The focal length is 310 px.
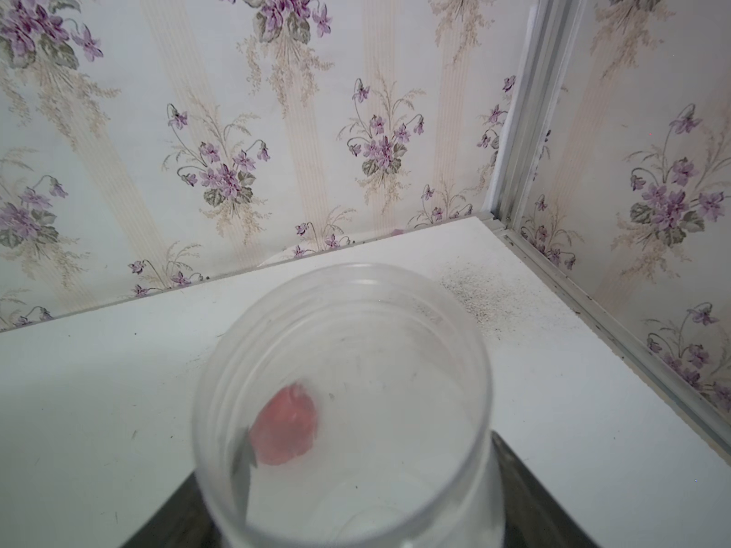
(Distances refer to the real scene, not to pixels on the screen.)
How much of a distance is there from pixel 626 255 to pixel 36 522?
2.119 ft

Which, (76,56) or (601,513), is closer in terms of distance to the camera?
(601,513)

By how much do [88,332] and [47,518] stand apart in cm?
19.8

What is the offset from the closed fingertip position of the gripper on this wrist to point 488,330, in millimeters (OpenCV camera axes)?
(141, 10, 260)

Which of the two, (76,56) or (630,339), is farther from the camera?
(630,339)

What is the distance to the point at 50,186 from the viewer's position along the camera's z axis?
1.179ft

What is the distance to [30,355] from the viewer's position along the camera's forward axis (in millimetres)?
362

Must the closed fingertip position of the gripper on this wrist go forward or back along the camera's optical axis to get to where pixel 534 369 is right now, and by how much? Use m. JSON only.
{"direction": "forward", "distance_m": 0.223}

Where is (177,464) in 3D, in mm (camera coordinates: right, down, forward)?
(-167, 157, 271)

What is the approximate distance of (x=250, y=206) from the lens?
0.440 meters

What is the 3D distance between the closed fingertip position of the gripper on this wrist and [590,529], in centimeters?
24.7

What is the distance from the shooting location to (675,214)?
1.087 feet

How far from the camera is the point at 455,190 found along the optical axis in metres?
0.531

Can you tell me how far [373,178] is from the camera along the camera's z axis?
0.475m

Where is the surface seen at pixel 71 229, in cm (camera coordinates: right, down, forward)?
(-37.3, -5.2, 38.7)

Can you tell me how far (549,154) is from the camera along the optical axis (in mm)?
465

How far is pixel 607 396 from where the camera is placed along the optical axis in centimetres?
29.6

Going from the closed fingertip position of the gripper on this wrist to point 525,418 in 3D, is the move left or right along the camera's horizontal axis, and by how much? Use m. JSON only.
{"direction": "right", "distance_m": 0.147}

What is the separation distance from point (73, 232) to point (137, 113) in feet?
0.557

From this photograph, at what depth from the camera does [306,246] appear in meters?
0.501

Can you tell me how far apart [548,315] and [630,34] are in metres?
0.300

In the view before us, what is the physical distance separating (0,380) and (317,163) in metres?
0.435

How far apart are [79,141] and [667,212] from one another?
66.4cm

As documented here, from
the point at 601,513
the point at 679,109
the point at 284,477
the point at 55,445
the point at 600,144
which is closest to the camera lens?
the point at 284,477

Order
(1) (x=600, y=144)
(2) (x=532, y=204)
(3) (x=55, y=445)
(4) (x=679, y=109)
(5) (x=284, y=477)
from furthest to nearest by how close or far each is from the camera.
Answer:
(2) (x=532, y=204), (1) (x=600, y=144), (4) (x=679, y=109), (3) (x=55, y=445), (5) (x=284, y=477)

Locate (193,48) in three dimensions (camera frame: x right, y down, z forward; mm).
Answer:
(-190, -232, 336)
